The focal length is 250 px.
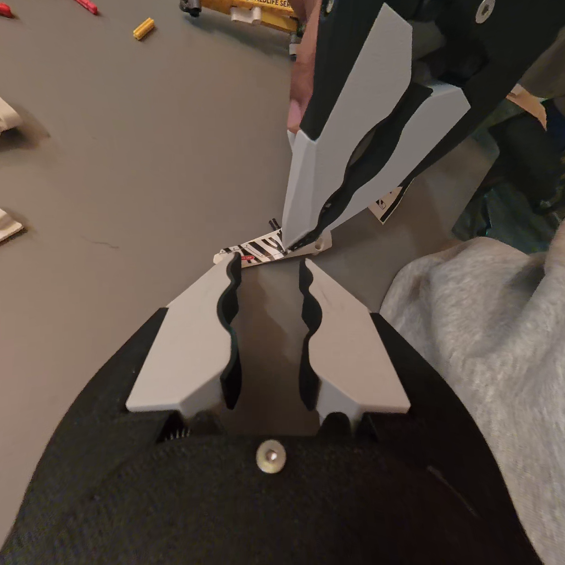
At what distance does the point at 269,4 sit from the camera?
20.4 cm

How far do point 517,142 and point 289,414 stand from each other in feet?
6.828

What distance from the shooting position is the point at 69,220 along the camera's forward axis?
0.120 metres

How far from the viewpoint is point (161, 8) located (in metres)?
0.191

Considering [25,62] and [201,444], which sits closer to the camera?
[201,444]

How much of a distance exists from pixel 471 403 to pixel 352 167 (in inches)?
4.83

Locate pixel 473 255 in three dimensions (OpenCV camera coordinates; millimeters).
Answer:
(126, -18, 171)

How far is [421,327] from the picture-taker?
6.88 inches

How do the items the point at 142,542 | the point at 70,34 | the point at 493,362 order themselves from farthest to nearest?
1. the point at 70,34
2. the point at 493,362
3. the point at 142,542

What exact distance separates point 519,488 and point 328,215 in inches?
5.40

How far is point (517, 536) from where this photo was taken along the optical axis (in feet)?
0.146

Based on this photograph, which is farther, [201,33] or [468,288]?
[201,33]

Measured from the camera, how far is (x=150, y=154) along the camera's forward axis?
151 millimetres

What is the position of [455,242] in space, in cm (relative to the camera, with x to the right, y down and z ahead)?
(20.3, -4.6, 30.4)

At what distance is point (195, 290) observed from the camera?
0.338 feet

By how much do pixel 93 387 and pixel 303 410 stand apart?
115mm

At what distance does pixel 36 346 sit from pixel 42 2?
201mm

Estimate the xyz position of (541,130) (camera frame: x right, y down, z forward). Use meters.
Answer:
(1.499, -0.877, 1.518)

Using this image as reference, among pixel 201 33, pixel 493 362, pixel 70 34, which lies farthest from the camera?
pixel 201 33

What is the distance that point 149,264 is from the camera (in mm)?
132

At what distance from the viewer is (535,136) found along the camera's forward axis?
1.505 m

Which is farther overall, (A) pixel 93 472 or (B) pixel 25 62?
(B) pixel 25 62

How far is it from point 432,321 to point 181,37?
271 mm
